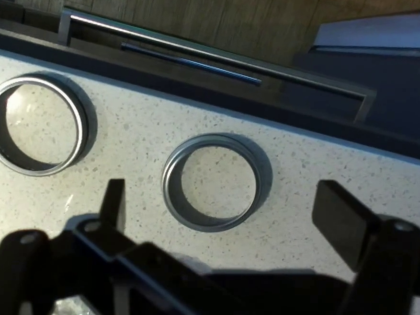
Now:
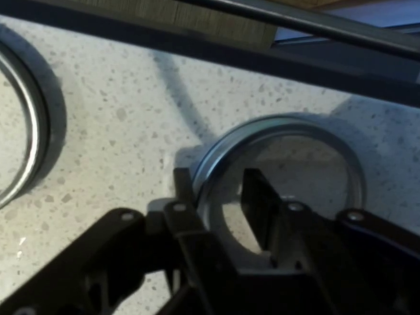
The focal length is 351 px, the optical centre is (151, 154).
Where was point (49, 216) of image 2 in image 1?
[85, 178]
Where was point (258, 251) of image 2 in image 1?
[203, 211]
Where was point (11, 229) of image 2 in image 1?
[65, 183]
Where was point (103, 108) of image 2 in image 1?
[117, 122]
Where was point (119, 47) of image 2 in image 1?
[126, 92]
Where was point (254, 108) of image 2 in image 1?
[201, 128]
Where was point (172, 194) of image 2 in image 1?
[152, 173]
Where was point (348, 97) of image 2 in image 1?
[258, 126]
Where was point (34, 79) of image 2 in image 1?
[82, 106]
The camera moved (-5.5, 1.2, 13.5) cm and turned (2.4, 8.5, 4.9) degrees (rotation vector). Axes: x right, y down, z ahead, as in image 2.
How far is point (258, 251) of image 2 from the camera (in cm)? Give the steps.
In image 1: (203, 211)
Lens distortion: small
Corrected for the turn = (203, 211) rotated by (-2.4, -8.5, -4.9) degrees = (156, 223)
Disparity in x = 156 - 258 = -102 px
Pixels from centre = 156 - 151 = 5 px
Depth = (focal length · move right - pixels from centre · move ahead) / disparity = (351 · (-5.5) - 5 · 13.5) / (-102) = (-1930.5 - 67.5) / (-102) = -1998 / (-102) = 19.6 cm
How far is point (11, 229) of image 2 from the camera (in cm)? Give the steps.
In image 1: (65, 183)
Lens distortion: small
Corrected for the turn = (65, 183) rotated by (-2.4, -8.5, -4.9) degrees = (10, 210)
Disparity in y = 210 - 229 = -19 px
Pixels from centre = 210 - 154 = 56 px
Depth = (focal length · move down - pixels from centre · move ahead) / disparity = (351 · 1.2 - 56 · 13.5) / (-19) = (421.2 - 756) / (-19) = -334.8 / (-19) = 17.6 cm
